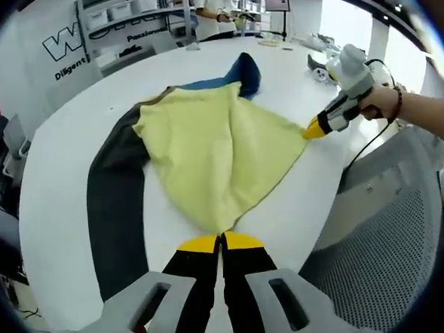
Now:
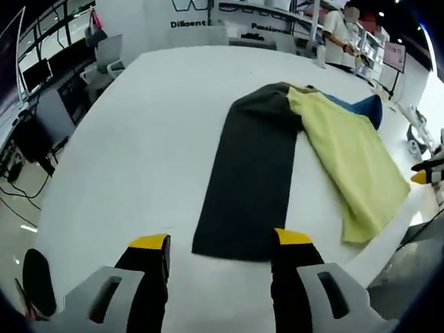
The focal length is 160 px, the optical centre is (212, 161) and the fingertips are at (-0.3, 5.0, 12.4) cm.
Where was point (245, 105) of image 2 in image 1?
[101, 163]
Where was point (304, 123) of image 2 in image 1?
[147, 150]
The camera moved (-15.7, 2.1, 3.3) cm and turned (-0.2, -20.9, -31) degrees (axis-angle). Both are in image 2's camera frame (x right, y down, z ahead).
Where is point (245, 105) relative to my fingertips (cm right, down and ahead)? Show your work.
Match in image 1: (101, 163)
Lens distortion: too large to triangulate
Depth ≈ 28.6 cm
Right of the camera ≈ 6.2 cm
Down from the camera ≈ -10.6 cm
From the fingertips = (right, down, depth) - fingertips = (6.2, -10.6, 28.6) - (-0.3, 5.0, 12.4) = (6.5, -15.6, 16.2) cm
Between the fingers? no
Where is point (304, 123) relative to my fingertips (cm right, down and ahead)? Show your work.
Match in image 1: (147, 150)
Lens distortion: too large to triangulate
Depth ≈ 25.2 cm
Right of the camera ≈ 16.7 cm
Down from the camera ≈ -6.9 cm
From the fingertips = (right, down, depth) - fingertips = (16.7, -6.9, 25.2) - (-0.3, 5.0, 12.4) = (17.0, -11.9, 12.8) cm
Between the fingers? no
